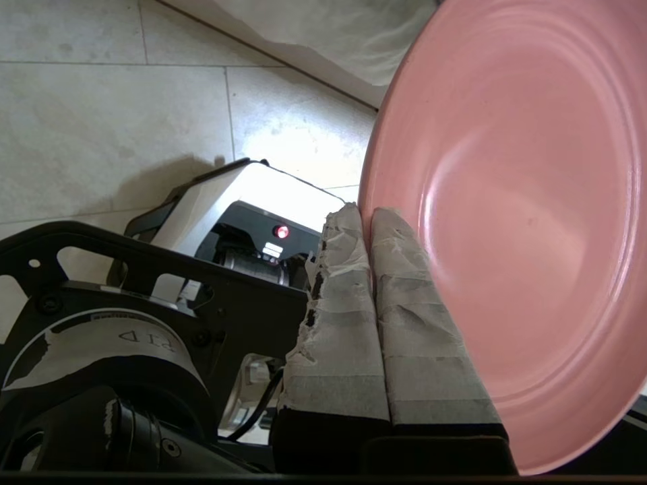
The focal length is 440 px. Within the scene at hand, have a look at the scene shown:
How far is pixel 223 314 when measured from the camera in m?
0.27

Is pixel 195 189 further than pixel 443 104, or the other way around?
pixel 195 189

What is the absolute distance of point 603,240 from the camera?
205 mm

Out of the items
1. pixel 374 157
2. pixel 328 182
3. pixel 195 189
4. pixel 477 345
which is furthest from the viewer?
pixel 328 182

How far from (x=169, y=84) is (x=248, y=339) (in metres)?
0.92

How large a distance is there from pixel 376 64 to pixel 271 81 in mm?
363

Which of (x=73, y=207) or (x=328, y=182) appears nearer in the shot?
(x=73, y=207)

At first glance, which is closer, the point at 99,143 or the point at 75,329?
the point at 75,329

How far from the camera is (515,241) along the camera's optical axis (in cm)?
19.0

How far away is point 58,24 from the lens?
928 millimetres

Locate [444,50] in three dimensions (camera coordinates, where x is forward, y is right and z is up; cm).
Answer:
(15.3, 4.2, 6.7)

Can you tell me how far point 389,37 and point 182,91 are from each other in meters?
0.52

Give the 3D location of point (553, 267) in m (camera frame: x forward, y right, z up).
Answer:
(0.198, 0.105, -0.011)

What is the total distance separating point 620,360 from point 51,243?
28.7 cm

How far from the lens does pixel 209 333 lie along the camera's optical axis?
0.866 ft

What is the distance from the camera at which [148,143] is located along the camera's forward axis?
103.8cm

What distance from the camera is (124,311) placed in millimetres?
222

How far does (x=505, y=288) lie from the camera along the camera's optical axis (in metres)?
0.19

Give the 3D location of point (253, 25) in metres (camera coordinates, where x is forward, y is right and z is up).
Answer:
(0.853, -0.136, 0.420)

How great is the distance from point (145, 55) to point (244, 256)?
0.52m

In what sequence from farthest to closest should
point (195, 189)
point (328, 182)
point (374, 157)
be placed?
point (328, 182) > point (195, 189) > point (374, 157)

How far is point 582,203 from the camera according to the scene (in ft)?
0.65

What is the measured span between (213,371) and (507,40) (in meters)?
0.23
